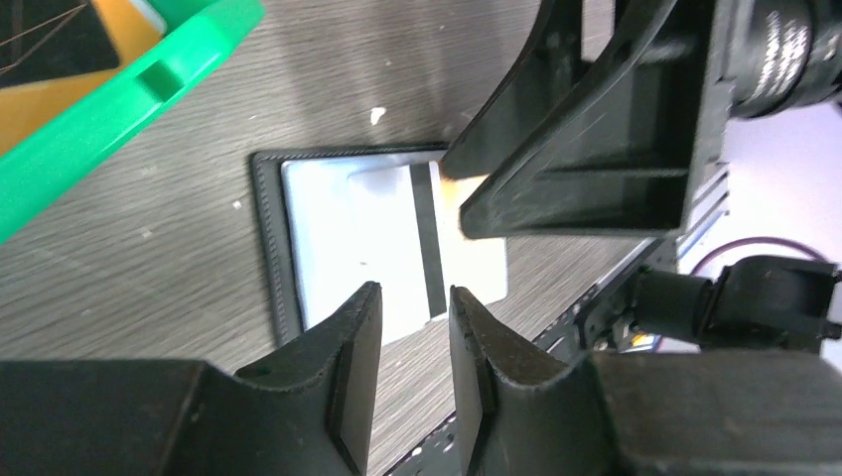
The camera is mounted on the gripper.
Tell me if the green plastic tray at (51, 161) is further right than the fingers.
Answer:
No.
